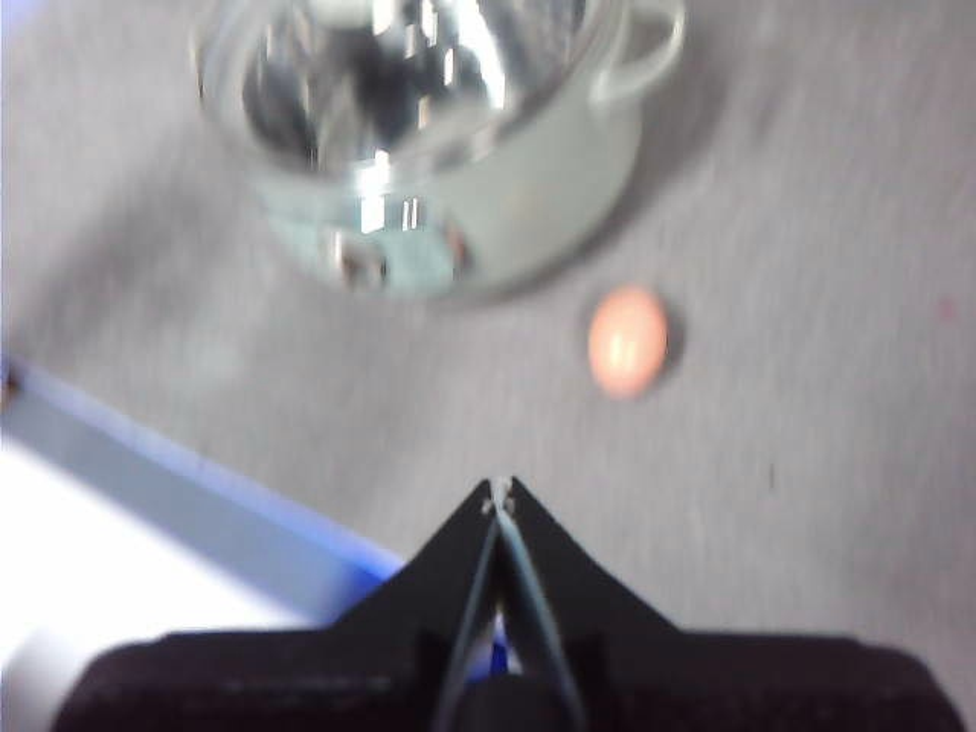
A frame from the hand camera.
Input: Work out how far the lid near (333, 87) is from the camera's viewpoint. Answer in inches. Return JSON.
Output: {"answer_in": 18.9}
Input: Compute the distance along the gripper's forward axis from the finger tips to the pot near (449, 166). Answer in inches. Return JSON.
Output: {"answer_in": 8.8}
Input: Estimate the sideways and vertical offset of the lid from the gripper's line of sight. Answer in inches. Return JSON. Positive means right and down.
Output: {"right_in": -4.5, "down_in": -3.1}
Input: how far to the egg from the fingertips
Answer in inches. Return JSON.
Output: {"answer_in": 10.0}
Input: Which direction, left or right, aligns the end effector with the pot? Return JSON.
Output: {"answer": "left"}
